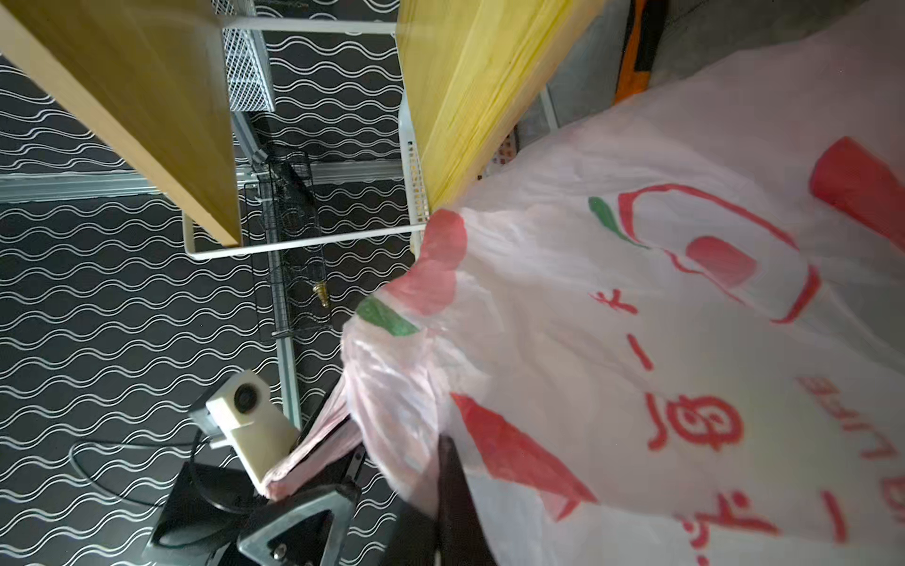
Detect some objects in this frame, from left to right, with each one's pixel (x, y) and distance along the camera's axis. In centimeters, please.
1. wooden shelf: [148, 78]; 14.2 cm
2. white plastic basket: [249, 81]; 36.0 cm
3. black wire basket: [298, 277]; 75.2 cm
4. wooden shelf: [471, 69]; 18.2 cm
5. orange and black strap: [646, 21]; 23.1 cm

